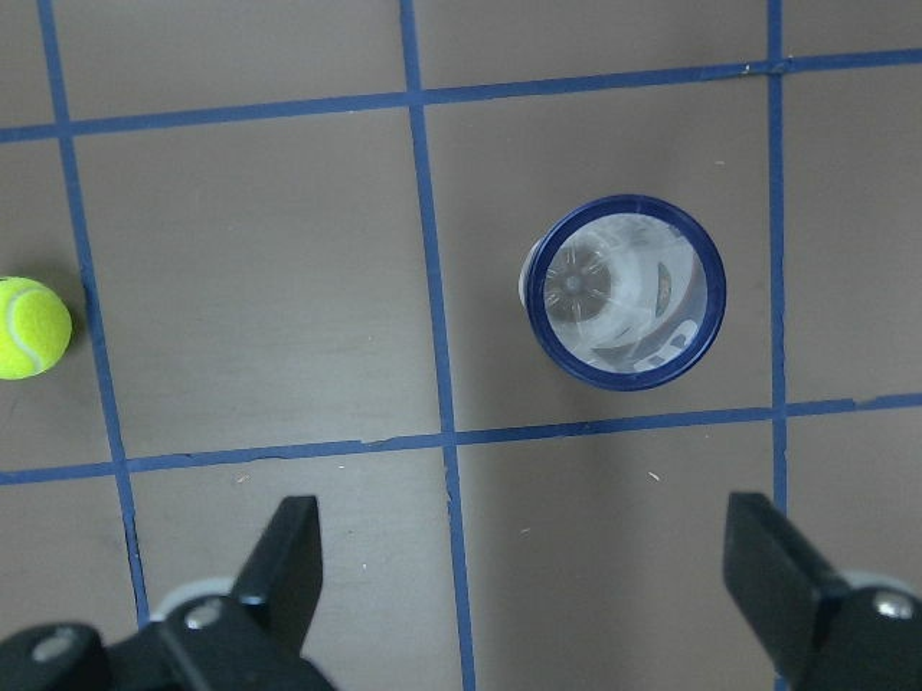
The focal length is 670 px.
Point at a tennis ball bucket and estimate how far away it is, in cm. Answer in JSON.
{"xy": [600, 277], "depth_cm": 46.9}
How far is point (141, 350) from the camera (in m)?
0.473
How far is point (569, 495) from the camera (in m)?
0.493
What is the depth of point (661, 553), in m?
0.500
